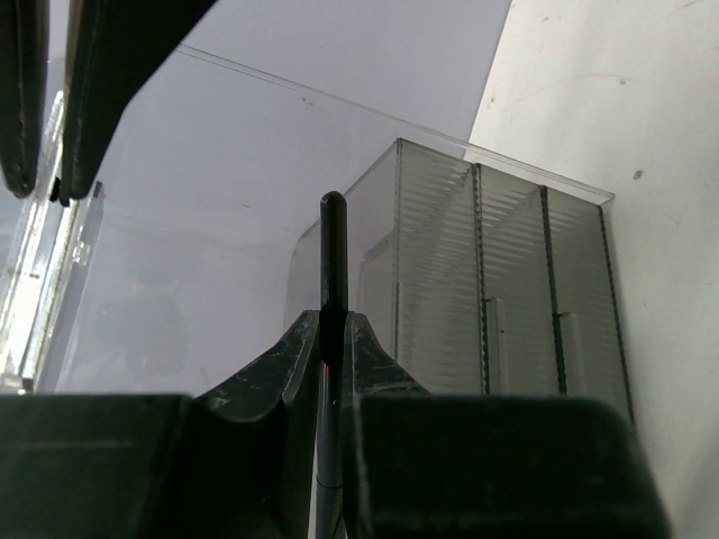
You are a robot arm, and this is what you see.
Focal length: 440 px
Operator: I'd like to know which is nearer the camera: the held tube at x=333, y=270 or the spot at pixel x=227, y=508.
1. the spot at pixel x=227, y=508
2. the held tube at x=333, y=270
Robot: 1
Operator: Does the camera see the spot at pixel x=221, y=229 from a shorter distance than the spot at pixel x=431, y=176?
1. No
2. Yes
Robot: 1
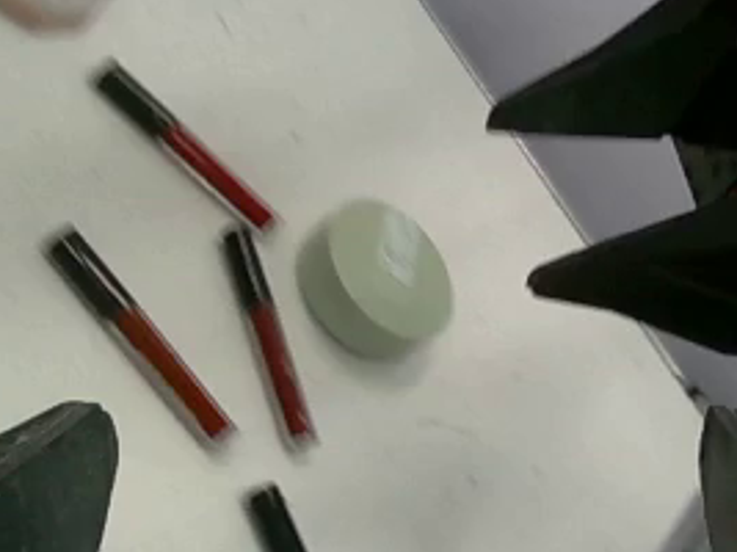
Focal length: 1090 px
Operator: I'd like to know which is nearer the camera: the round tin at x=376, y=277 or the spot at pixel x=520, y=178.
1. the round tin at x=376, y=277
2. the spot at pixel x=520, y=178
Robot: 1
Operator: Does the camera see the spot at pixel x=735, y=274 from a shorter distance than the spot at pixel x=329, y=511?
1. Yes
2. No
Robot: 1
